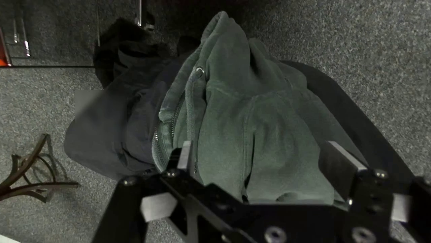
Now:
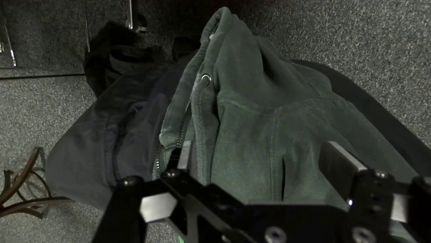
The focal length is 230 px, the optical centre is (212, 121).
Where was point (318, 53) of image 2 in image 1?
[314, 56]
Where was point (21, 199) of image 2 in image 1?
[27, 183]
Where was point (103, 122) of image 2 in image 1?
[114, 103]
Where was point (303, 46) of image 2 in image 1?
[300, 49]
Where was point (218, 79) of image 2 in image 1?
[208, 71]
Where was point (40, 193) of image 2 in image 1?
[45, 178]
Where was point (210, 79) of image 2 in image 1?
[203, 71]
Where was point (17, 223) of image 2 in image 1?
[21, 206]
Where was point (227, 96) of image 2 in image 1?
[213, 84]
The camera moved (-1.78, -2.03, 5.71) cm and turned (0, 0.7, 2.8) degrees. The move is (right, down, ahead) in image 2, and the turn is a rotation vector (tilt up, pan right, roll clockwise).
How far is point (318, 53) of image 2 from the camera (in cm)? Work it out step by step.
Same point in image 1: (314, 56)
Lens distortion: small
With the camera's turn undone = (314, 56) rotated by (0, -0.7, -2.8) degrees = (307, 52)
Parallax in x = 307 - 318 = -11 px
Pixels from centre = 307 - 212 = 95 px
Depth = (focal length · move right - pixels from centre · move ahead) / parallax = (230 · (-1.78) - 95 · 5.71) / (-11) = (-409.4 - 542.45) / (-11) = -951.85 / (-11) = 86.5 cm
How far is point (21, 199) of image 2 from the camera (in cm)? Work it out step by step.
Same point in image 1: (27, 183)
Lens distortion: small
With the camera's turn undone = (27, 183) rotated by (0, -0.7, -2.8) degrees = (26, 193)
Parallax in y = 193 - 199 = -6 px, too small to triangulate
Depth by eye ≈ 146.8 cm
